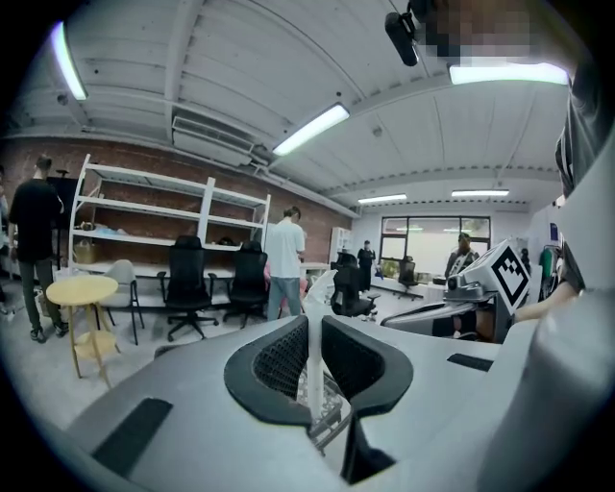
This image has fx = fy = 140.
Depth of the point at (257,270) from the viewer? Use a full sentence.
The range from the camera to the point at (257,270) is 78.1 inches.

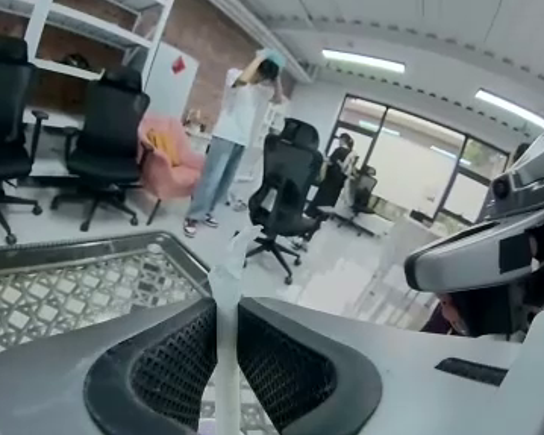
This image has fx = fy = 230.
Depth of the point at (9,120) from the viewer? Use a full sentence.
The range from the camera to the point at (9,120) is 27.2 inches.

